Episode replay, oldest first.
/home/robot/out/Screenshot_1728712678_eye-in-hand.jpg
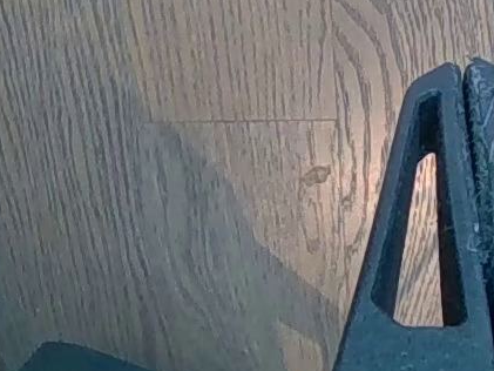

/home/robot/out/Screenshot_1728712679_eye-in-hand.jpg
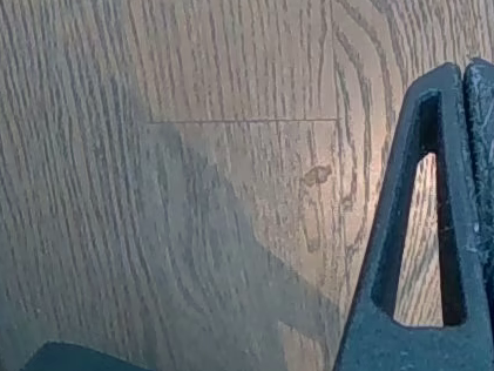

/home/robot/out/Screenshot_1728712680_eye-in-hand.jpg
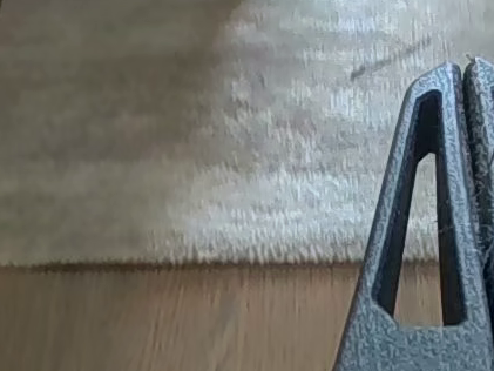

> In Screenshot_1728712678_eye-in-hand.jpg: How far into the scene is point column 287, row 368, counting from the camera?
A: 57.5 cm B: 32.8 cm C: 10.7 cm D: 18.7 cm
A
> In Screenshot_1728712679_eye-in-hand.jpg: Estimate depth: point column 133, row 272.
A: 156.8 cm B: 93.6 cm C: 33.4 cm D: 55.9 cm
D
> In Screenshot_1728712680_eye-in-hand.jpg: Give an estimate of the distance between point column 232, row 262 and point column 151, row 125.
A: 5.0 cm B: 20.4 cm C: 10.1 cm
B
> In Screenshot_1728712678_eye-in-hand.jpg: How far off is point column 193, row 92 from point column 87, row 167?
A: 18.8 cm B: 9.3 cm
B
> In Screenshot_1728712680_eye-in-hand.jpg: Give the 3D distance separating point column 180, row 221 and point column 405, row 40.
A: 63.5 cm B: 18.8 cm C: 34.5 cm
C
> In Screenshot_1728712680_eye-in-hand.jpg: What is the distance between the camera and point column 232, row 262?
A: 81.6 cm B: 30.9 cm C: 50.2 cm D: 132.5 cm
A
